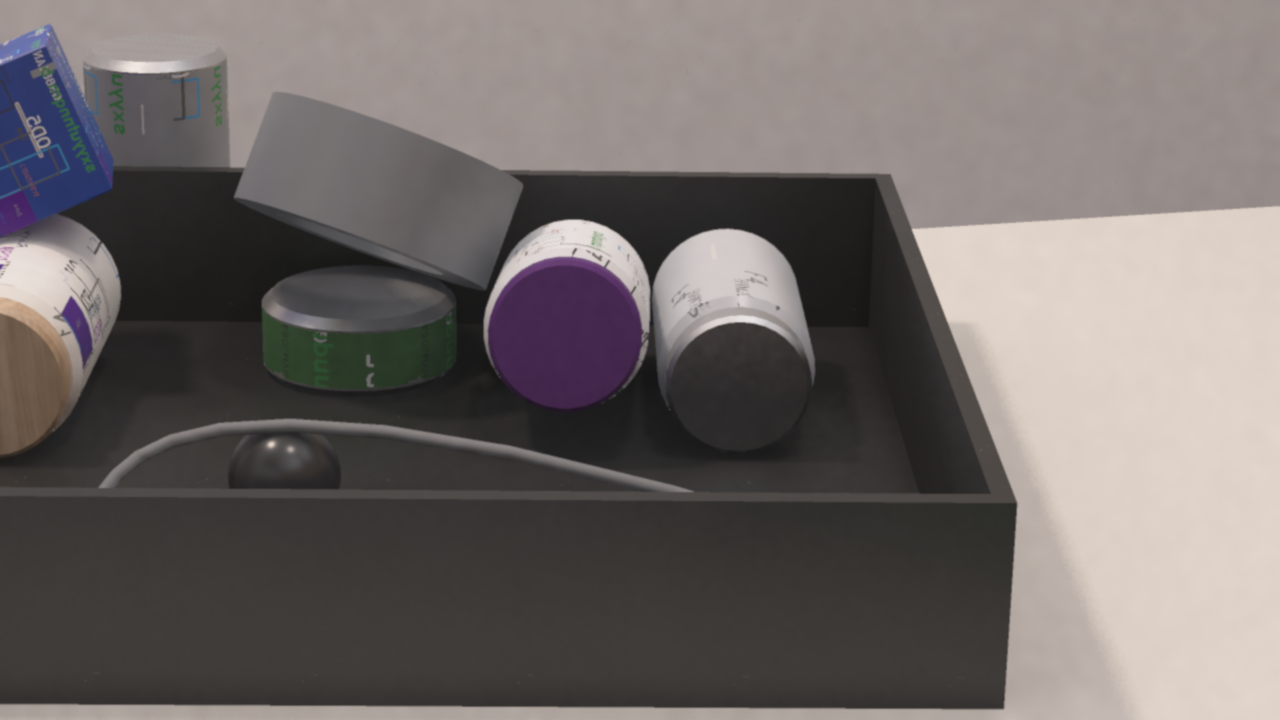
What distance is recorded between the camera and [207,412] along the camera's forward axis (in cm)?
121.0

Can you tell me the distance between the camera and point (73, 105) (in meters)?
1.185

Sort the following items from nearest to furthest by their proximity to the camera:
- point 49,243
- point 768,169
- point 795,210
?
point 49,243
point 795,210
point 768,169

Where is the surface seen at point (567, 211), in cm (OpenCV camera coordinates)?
(-3.3, -6.8, 131.0)

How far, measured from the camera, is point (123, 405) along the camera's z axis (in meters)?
1.217

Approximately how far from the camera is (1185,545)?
109.9 centimetres

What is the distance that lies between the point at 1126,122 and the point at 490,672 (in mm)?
1038

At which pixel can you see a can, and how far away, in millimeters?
(359, 330), 1218 millimeters

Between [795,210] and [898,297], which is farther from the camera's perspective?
[795,210]

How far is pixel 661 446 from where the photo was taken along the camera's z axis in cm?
118.1

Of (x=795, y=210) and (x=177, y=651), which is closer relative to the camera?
(x=177, y=651)

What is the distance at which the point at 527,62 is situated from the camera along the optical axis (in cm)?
176.8

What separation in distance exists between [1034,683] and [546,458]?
20.3cm

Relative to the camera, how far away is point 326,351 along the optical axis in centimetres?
122.2

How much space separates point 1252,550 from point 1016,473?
0.112 m

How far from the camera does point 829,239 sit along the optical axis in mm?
1317

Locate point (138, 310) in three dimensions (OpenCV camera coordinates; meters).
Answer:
(-0.232, -0.023, 1.321)

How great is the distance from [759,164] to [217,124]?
0.576 m
